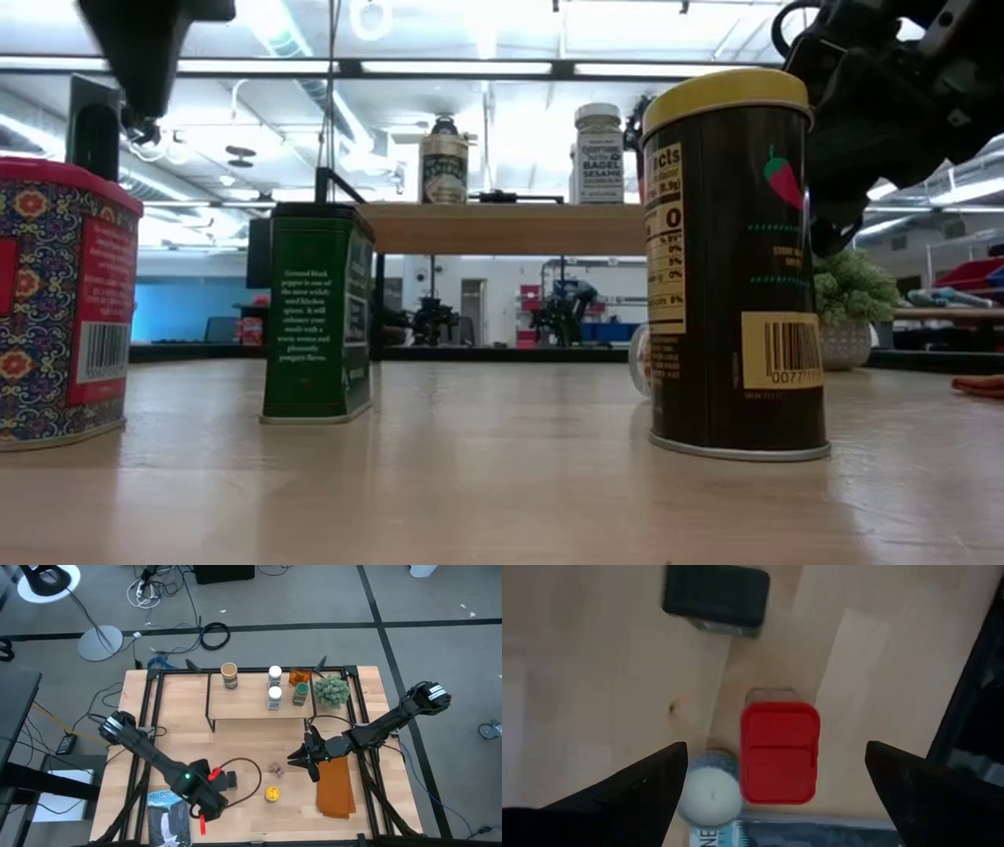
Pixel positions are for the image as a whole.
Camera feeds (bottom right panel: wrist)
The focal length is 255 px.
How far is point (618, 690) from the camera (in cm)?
22.7
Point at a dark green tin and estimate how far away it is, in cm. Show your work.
Location: (717, 594)
Edge pixels: (662, 590), (766, 604)
Span in the image = sqrt((766 - 662)^2 + (604 - 590)^2) = 105 px
True span ≈ 5.7 cm
Distance = focal length * true span / span in the image = 255 * 5.7 / 105 = 13.8 cm
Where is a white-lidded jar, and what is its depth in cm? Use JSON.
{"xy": [710, 794], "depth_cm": 20.7}
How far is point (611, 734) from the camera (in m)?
0.235
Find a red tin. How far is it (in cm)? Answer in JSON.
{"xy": [780, 752], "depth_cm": 15.1}
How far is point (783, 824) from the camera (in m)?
0.246
